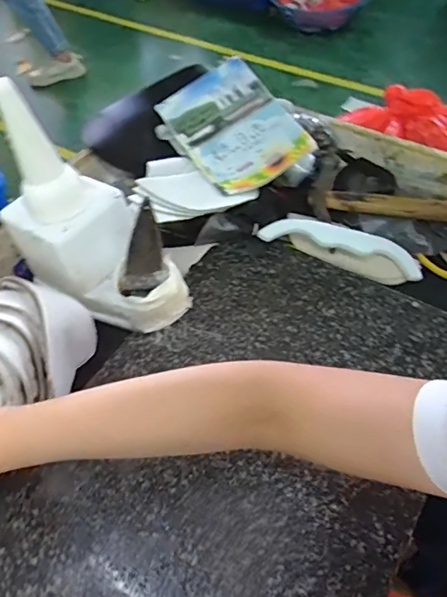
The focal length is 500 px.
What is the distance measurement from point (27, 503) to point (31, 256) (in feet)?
0.925

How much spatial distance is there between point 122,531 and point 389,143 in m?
0.548

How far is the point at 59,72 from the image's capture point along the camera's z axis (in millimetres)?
2273

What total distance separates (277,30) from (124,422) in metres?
2.320

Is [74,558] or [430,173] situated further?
[430,173]

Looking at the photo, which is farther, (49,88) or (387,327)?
(49,88)

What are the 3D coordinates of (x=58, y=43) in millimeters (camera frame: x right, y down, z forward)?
(-728, -1124, 2186)

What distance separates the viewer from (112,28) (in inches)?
99.96

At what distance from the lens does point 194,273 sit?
621 mm

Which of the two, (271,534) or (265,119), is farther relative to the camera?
(265,119)

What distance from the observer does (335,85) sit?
198.2cm

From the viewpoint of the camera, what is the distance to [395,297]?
1.874 ft

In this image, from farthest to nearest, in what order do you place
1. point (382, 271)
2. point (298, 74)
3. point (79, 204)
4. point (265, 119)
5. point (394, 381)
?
point (298, 74) > point (265, 119) > point (382, 271) > point (79, 204) > point (394, 381)

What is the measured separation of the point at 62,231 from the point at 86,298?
0.086 meters

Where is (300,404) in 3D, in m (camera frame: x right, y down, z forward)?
(0.053, 0.074, 0.346)

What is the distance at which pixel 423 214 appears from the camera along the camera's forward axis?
23.89 inches

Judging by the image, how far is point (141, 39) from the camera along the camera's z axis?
8.111 ft

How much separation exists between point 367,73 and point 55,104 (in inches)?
54.41

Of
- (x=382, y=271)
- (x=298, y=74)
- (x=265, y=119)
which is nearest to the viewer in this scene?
(x=382, y=271)

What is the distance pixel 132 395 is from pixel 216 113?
482mm

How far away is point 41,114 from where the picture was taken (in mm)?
2318

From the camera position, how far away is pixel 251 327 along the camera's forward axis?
56.8cm

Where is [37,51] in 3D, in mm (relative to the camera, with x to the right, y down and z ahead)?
(-896, -1192, 2390)
